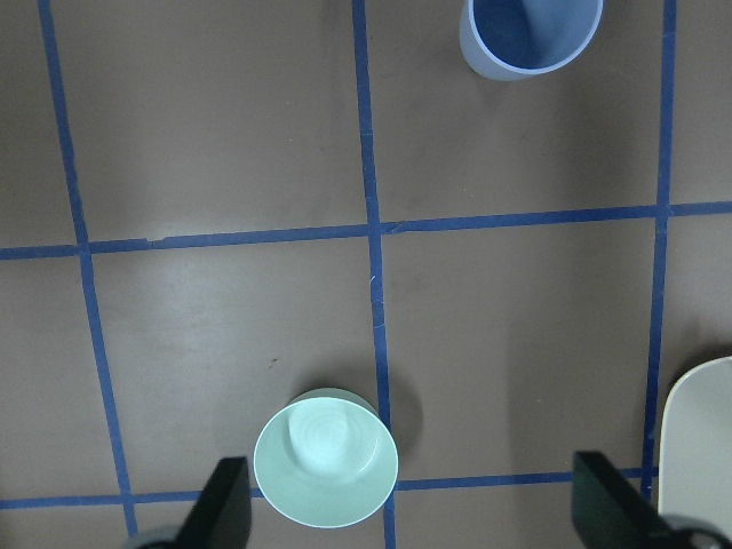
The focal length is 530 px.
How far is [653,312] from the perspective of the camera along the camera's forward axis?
0.454m

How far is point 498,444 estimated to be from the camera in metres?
0.481

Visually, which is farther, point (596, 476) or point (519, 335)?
point (519, 335)

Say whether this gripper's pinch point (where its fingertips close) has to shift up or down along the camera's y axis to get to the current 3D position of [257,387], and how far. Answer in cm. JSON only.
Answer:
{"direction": "down", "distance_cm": 4.2}

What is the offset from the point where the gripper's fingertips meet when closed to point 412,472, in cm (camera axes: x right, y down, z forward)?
(2.9, 12.5, 32.9)

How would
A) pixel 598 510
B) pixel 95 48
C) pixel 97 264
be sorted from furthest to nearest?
pixel 97 264, pixel 95 48, pixel 598 510

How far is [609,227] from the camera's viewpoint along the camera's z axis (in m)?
0.438

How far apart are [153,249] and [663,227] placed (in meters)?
0.425

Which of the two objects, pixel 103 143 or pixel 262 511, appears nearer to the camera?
pixel 103 143

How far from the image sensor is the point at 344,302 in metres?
0.455

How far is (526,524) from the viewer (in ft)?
1.634

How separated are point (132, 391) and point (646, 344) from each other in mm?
454

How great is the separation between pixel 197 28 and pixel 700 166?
413mm

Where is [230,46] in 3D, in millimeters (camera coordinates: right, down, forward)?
(-107, -177, 413)

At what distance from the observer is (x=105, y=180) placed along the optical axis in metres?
0.436

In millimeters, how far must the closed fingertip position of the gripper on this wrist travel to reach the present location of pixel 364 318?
299

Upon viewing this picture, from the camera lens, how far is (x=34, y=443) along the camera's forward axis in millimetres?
488

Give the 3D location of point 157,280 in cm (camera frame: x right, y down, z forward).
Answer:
(-18.0, 0.5, 45.3)

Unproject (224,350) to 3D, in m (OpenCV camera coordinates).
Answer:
(-0.126, 0.067, 0.466)

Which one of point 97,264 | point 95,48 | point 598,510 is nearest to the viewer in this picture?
point 598,510

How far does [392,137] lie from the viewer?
1.397ft

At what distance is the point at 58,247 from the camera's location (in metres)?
0.449

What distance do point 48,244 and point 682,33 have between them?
21.15 inches

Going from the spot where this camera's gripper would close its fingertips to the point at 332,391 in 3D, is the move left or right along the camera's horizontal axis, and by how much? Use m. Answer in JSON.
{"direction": "left", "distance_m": 0.043}

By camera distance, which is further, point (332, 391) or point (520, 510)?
point (520, 510)

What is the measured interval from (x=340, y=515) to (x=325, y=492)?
27 mm

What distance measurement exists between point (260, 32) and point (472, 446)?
0.393m
